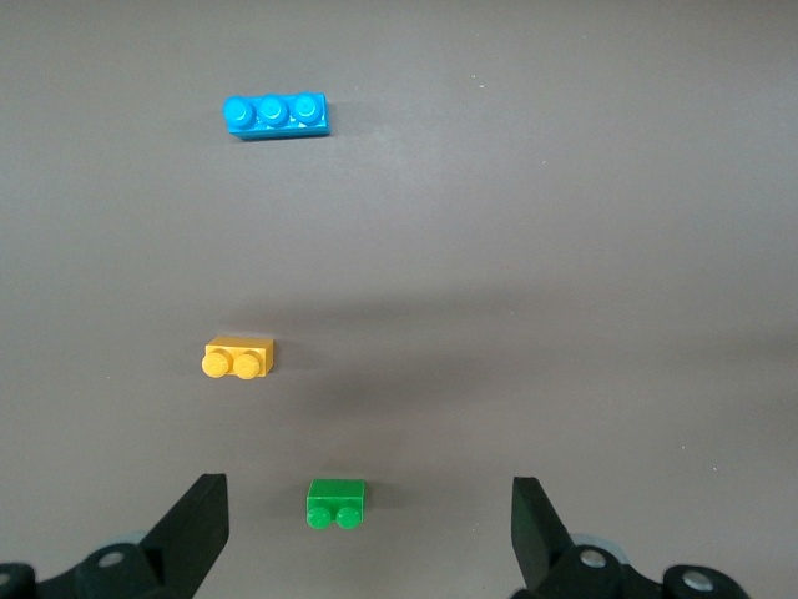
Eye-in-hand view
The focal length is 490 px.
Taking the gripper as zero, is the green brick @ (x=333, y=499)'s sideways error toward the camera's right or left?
left
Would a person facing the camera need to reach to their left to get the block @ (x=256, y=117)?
no
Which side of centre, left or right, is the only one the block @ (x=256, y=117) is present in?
left
